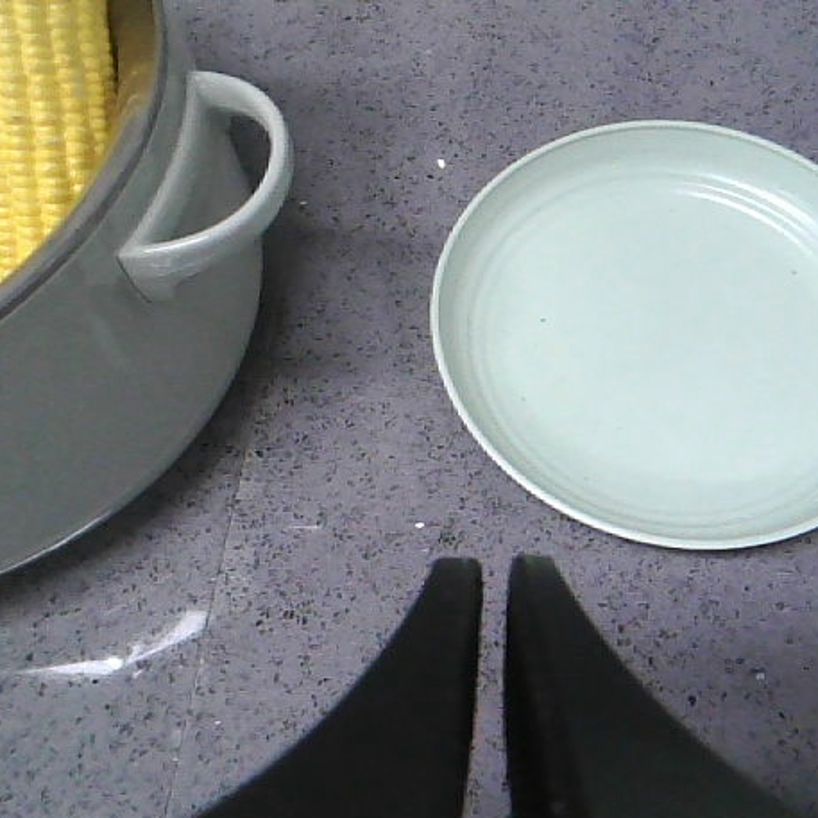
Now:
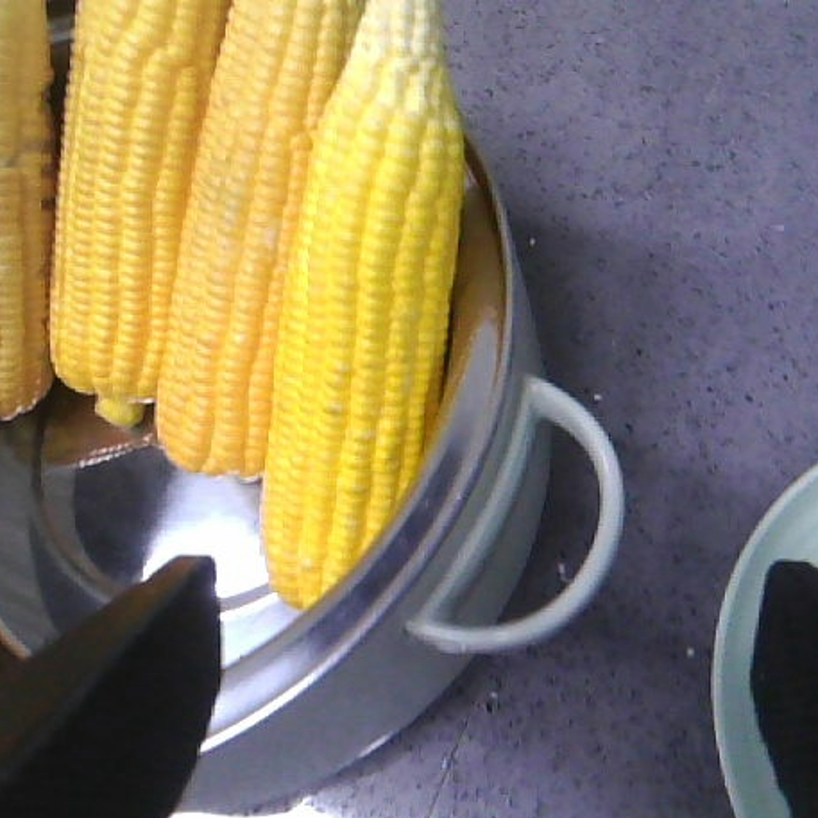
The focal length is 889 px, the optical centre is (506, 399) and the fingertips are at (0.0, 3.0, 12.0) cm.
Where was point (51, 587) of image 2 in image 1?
out of view
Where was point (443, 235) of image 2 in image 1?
out of view
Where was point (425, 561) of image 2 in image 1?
[118, 175]
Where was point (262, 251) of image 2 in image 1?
out of view
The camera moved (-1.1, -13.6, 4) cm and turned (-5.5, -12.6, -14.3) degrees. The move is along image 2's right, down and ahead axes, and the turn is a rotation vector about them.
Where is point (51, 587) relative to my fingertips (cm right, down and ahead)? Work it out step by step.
Same point in image 1: out of view, so can't triangulate
Estimated depth ~ 31.1 cm
Right of the camera = (x - centre x) * depth / focal length = (51 - 506) * 31.1 / 889 = -15.9 cm
Down from the camera = (y - centre y) * depth / focal length = (587 - 399) * 31.1 / 889 = 6.6 cm
Offset = (right, down, depth) - fingertips = (-15.9, 6.6, 31.1) - (0.0, 3.0, 12.0) = (-15.9, 3.6, 19.1) cm
Between the fingers? no
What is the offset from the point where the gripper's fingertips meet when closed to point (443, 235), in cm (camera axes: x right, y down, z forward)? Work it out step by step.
Same point in image 1: out of view, so can't triangulate
Estimated depth ~ 22.9 cm
Right of the camera = (x - centre x) * depth / focal length = (443 - 506) * 22.9 / 889 = -1.6 cm
Down from the camera = (y - centre y) * depth / focal length = (235 - 399) * 22.9 / 889 = -4.2 cm
Offset = (right, down, depth) - fingertips = (-1.6, -4.2, 22.9) - (0.0, 3.0, 12.0) = (-1.6, -7.2, 10.9) cm
Between the fingers? no
